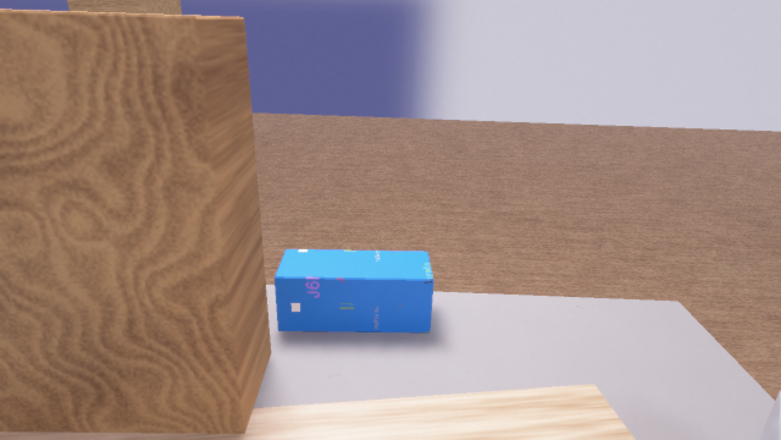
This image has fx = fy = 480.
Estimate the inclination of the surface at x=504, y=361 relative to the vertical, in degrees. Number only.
90
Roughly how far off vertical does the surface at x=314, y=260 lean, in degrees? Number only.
90
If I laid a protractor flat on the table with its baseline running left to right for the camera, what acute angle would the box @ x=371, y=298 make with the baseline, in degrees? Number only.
1
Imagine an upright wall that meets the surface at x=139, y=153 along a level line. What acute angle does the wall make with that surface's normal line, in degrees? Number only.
90
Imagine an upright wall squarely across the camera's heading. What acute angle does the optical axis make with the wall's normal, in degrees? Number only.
23
